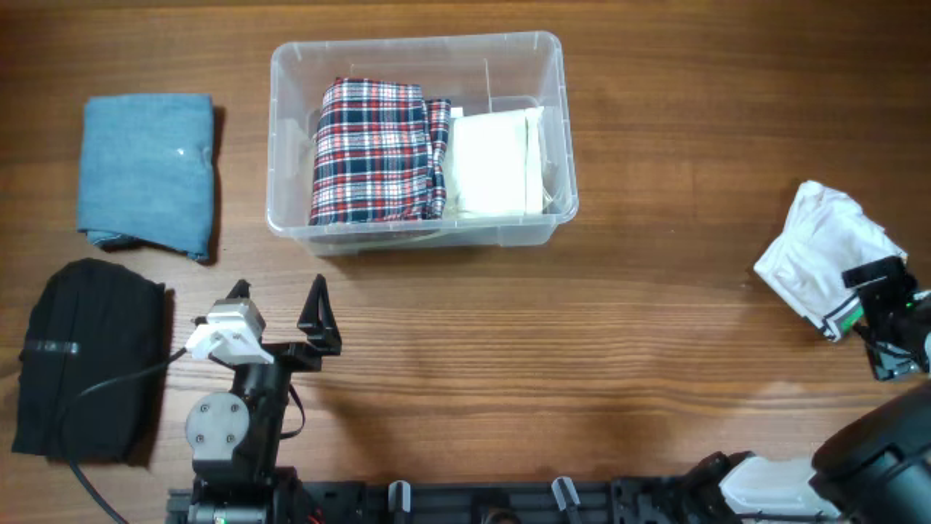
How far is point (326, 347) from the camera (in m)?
0.713
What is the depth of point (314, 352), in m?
0.720
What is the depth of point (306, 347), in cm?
72.5
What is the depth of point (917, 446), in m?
0.440
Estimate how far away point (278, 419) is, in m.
0.679
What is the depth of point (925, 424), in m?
0.439
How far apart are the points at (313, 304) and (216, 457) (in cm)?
18.6
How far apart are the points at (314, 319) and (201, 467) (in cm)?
17.8
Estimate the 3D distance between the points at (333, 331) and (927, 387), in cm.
53.7
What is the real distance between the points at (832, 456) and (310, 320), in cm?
47.7
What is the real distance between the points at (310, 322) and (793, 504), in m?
0.472
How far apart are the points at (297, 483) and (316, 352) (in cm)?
13.9
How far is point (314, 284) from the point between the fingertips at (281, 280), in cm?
5.3
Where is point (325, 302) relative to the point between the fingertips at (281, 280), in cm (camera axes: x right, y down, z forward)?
5.4, 2.4, -1.9
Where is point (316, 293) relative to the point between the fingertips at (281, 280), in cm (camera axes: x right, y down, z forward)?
4.8, 1.3, -3.8
